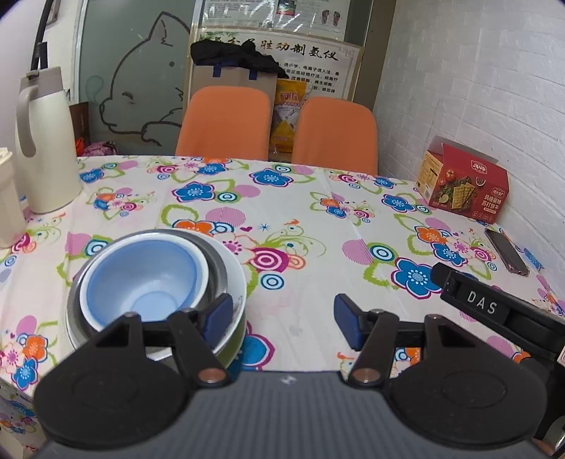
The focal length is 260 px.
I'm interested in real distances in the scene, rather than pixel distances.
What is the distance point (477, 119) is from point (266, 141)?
769mm

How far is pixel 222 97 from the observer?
0.909m

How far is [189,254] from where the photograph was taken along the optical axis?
0.215 metres

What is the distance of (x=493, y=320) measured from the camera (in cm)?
12.0

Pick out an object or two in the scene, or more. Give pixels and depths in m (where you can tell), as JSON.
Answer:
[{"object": "cream container", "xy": [9, 201]}, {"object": "steel bowl", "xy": [215, 268], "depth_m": 0.211}, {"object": "blue bowl", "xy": [141, 279], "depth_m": 0.225}, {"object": "cream thermos jug", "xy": [46, 148]}]

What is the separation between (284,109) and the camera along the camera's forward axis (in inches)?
50.10

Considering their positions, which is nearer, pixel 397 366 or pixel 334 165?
pixel 397 366

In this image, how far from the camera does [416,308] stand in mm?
299

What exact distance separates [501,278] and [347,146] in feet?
2.720

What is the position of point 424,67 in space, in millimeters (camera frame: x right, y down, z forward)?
(579, -734, 869)

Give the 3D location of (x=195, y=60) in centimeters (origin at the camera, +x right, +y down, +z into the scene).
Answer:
(-47.1, -85.2, 101.3)

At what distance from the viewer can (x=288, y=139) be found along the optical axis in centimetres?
133.3

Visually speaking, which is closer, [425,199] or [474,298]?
[474,298]

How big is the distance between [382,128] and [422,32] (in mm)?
595

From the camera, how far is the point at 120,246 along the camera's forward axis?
212 millimetres

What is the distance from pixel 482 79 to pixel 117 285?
3.355 ft

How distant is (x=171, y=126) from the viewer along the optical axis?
139.9cm

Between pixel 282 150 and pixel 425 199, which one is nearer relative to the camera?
pixel 425 199
